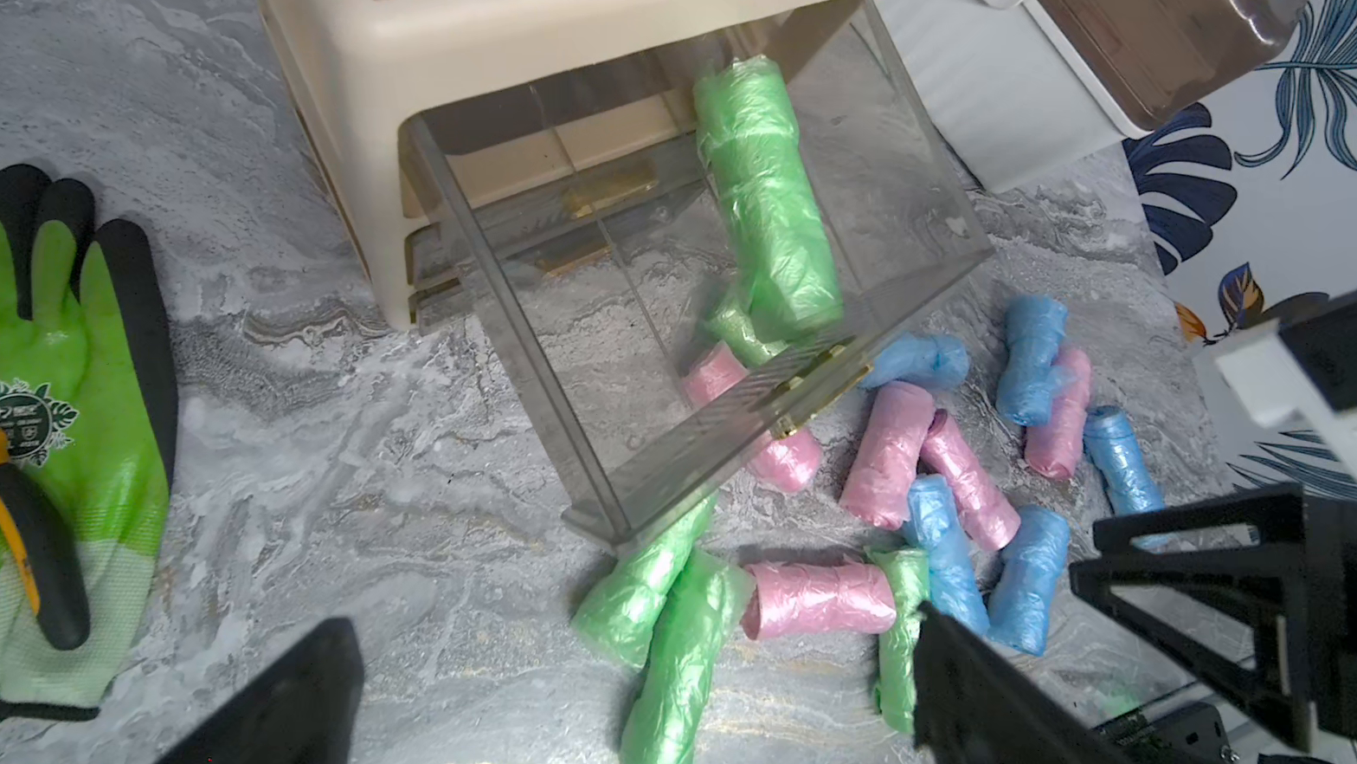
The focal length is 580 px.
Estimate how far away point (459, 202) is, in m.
0.154
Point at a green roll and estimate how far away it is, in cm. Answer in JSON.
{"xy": [716, 586], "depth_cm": 34.1}
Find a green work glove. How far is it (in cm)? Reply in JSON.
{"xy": [46, 301], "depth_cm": 28.1}
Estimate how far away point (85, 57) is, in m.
0.327
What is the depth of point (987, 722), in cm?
8.3
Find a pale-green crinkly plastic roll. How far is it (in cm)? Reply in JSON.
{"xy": [744, 110], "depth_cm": 22.8}
